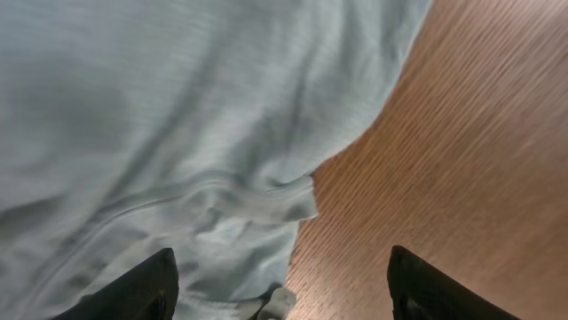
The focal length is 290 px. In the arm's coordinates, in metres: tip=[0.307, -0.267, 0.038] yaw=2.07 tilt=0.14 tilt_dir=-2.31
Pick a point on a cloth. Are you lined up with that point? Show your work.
Cloth: at (182, 102)
Where the gripper would land: (287, 199)
Gap right in the picture ≈ -0.045 m
Gap up in the picture ≈ 0.046 m
Picture right, in the arm's axes = (cos(yaw), sin(yaw)) = (cos(2.07), sin(2.07)) = (-0.479, 0.878)
Picture up, in the arm's axes = (-sin(yaw), cos(yaw)) = (-0.878, -0.479)
Move = gap right × picture right + gap up × picture up = -0.045 × (-0.479, 0.878) + 0.046 × (-0.878, -0.479) = (-0.019, -0.062) m
Target = tip + move = (0.307, -0.267) + (-0.019, -0.062) = (0.288, -0.329) m
Length of the move = √((-0.019)² + (-0.062)²) = 0.065 m
Lined up (within 0.02 m)? 0.065 ≥ 0.02, so no
